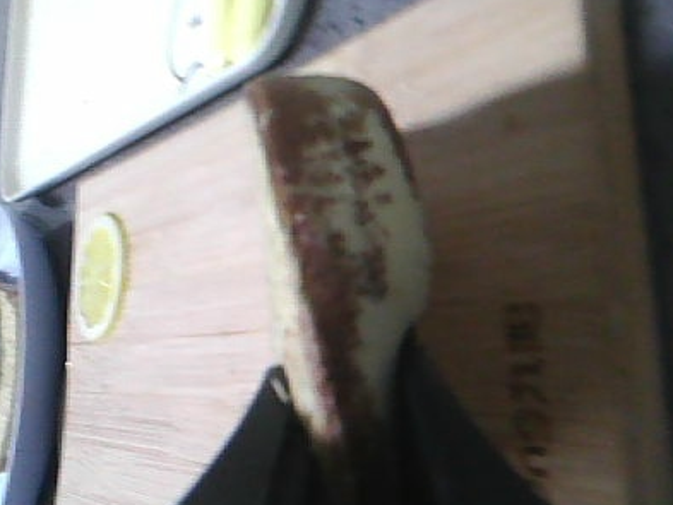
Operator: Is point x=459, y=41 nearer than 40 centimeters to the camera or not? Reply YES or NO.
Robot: YES
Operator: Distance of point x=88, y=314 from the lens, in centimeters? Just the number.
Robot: 40.4
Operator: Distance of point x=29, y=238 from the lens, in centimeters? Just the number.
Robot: 48.8
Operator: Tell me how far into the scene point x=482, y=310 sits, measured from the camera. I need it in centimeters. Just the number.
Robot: 20.3
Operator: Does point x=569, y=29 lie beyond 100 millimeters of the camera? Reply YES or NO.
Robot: YES
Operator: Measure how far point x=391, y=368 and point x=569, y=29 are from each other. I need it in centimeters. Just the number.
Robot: 11.8
